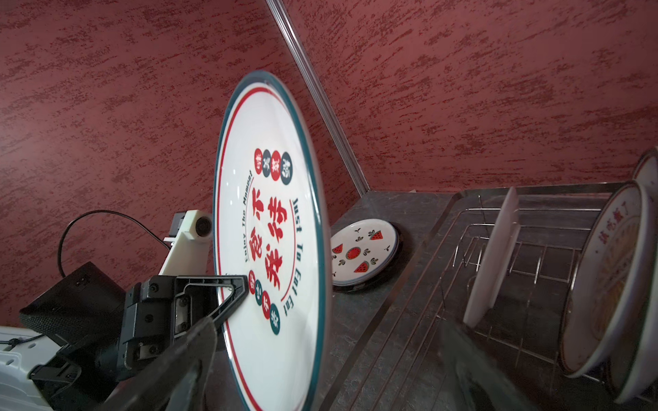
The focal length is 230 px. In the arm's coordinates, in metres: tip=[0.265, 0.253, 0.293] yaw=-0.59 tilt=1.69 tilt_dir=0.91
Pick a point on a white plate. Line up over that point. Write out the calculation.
White plate: pixel (270, 241)
Going straight down, the gripper lands at: (322, 331)
Gap right in the picture ≈ -0.029 m
Gap up in the picture ≈ 0.067 m
Picture right, in the arm's axes = (cos(yaw), sin(yaw)) = (cos(-0.59), sin(-0.59)) = (0.831, -0.556)
Picture up, in the arm's axes = (-sin(yaw), cos(yaw)) = (0.556, 0.831)
Move = gap right × picture right + gap up × picture up = -0.029 × (0.831, -0.556) + 0.067 × (0.556, 0.831) = (0.013, 0.072) m
New position = tip + move = (0.265, 0.253) + (0.013, 0.072) = (0.278, 0.325) m
Length of the move = √(0.013² + 0.072²) = 0.073 m
Already lined up (within 0.02 m)? 0.073 ≥ 0.02, so no
